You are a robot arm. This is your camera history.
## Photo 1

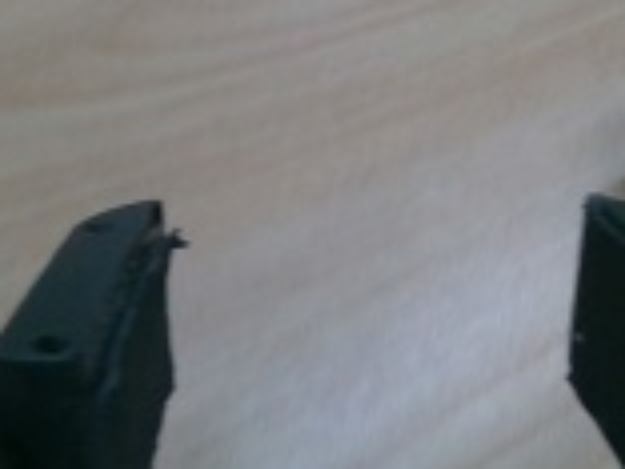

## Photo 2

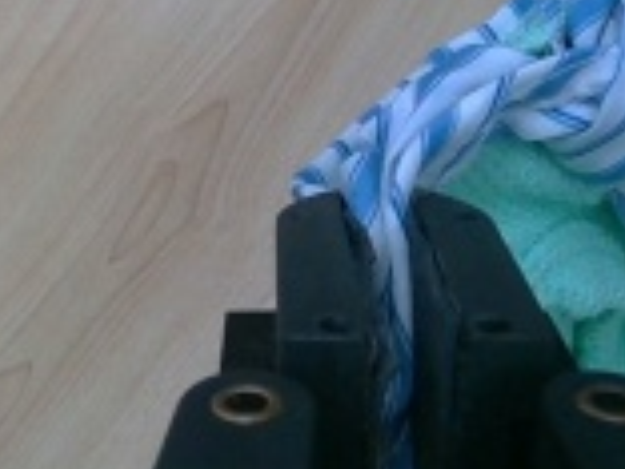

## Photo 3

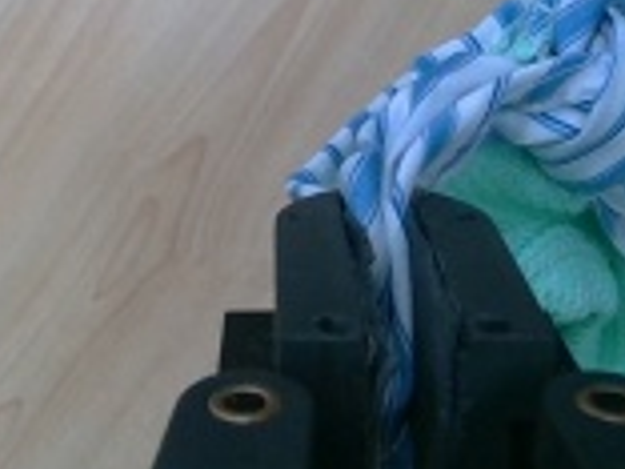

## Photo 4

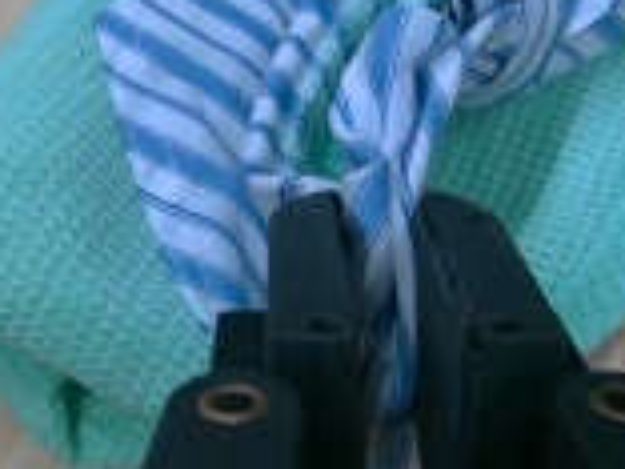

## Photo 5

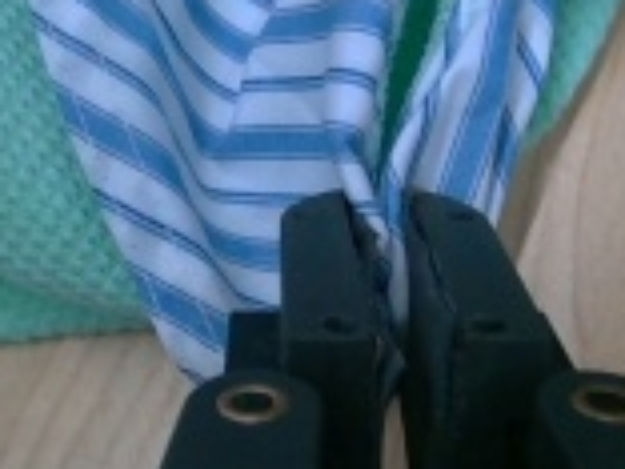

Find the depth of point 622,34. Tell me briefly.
Looking through the camera, point 622,34 is about 5.3 inches away.
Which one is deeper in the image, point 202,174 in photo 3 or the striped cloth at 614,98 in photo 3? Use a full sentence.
Comparing how far the striped cloth at 614,98 in photo 3 and point 202,174 in photo 3 are from the camera, the farther is point 202,174 in photo 3.
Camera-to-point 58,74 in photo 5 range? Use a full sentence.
The distance from the camera to point 58,74 in photo 5 is 3.9 inches.
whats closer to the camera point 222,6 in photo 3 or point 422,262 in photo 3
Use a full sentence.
Of point 222,6 in photo 3 and point 422,262 in photo 3, the one in front from the camera's view is point 422,262 in photo 3.
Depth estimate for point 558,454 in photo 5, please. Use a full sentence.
Looking through the camera, point 558,454 in photo 5 is about 2.6 inches away.
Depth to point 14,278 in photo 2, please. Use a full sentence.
From the lens, point 14,278 in photo 2 is about 10.2 inches away.
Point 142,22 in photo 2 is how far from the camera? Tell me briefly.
Point 142,22 in photo 2 is at a depth of 11.2 inches.
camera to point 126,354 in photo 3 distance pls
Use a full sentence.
Looking through the camera, point 126,354 in photo 3 is about 10.1 inches away.
